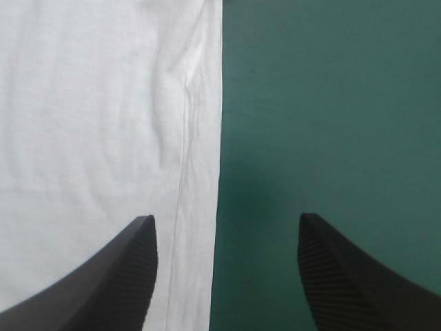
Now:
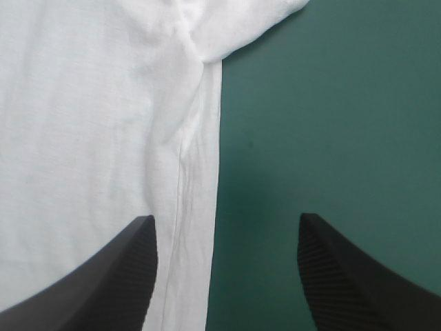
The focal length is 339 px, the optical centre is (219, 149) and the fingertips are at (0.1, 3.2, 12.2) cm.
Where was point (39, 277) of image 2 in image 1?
[55, 206]
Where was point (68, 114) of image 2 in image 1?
[78, 48]
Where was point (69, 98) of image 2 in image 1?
[78, 32]
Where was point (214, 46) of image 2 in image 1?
out of view
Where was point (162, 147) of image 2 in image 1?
[167, 75]
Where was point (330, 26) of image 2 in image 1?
out of view
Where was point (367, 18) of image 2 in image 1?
out of view
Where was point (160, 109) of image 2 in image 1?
[165, 38]
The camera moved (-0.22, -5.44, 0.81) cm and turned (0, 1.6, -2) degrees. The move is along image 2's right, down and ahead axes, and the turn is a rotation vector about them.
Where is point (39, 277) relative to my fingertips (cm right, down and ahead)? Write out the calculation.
Same point in image 1: (55, 206)
Lens distortion: small
Without the rotation = (55, 206) rotated by (0, -1.6, 2) degrees = (41, 201)
Parallax in y = 201 - 277 = -76 px
Pixels from centre = 201 - 149 = 52 px
Depth = (focal length * move down - pixels from centre * move ahead) / parallax = (339 * (-5.44) - 52 * 0.81) / (-76) = (-1844.16 - 42.12) / (-76) = -1886.28 / (-76) = 24.8 cm
Right of the camera ≈ -13.1 cm
Down from the camera ≈ 9.2 cm
Offset = (right, down, depth) - fingertips = (-13.1, 9.2, 24.8) - (0.1, 3.2, 12.2) = (-13.2, 6.0, 12.6) cm
Between the fingers? no
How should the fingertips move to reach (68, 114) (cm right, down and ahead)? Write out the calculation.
Same point in image 1: (78, 48)
Lens distortion: small
Without the rotation = (78, 48) rotated by (0, -1.6, 2) degrees = (70, 42)
Parallax in y = 42 - 114 = -72 px
Pixels from centre = 42 - 149 = -107 px
Depth = (focal length * move down - pixels from centre * move ahead) / parallax = (339 * (-5.44) - (-107) * 0.81) / (-72) = (-1844.16 - (-86.67)) / (-72) = -1757.49 / (-72) = 24.4 cm
Right of the camera = (x - centre x) * depth / focal length = (68 - 219) * 24.4 / 339 = -10.9 cm
Down from the camera = (y - centre y) * depth / focal length = (114 - 149) * 24.4 / 339 = -2.5 cm
Offset = (right, down, depth) - fingertips = (-10.9, -2.5, 24.4) - (0.1, 3.2, 12.2) = (-11.0, -5.7, 12.2) cm
Between the fingers? no
